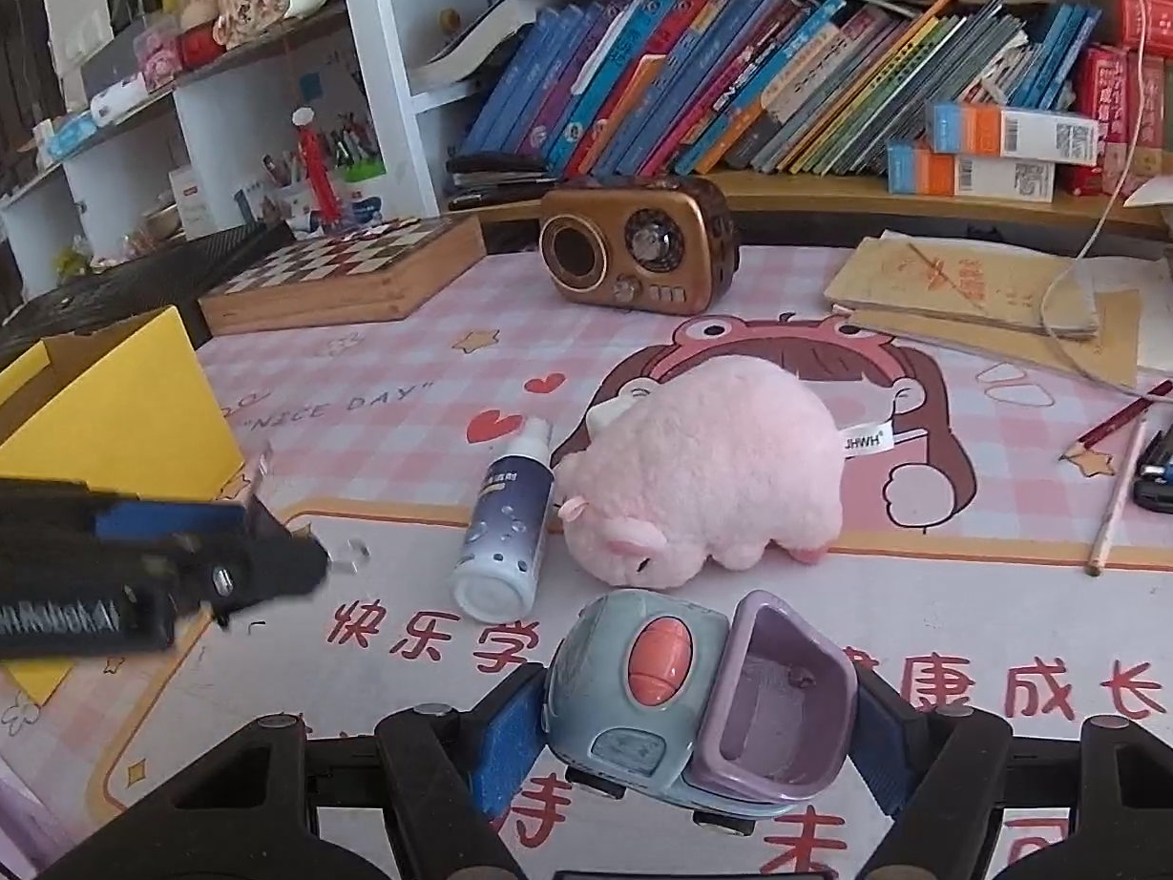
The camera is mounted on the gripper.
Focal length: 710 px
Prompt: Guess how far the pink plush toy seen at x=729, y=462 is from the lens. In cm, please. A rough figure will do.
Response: Roughly 24 cm from the viewpoint.

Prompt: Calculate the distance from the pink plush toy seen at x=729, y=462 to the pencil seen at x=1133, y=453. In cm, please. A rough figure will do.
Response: Estimated: 22 cm.

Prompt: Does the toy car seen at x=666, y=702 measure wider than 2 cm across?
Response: Yes

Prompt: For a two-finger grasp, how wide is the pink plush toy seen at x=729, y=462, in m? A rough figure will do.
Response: Something like 0.07 m.

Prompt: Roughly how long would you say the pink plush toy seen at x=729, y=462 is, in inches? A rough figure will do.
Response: 4 in or so.

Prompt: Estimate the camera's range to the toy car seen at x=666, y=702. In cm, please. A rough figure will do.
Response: I'd say 11 cm.

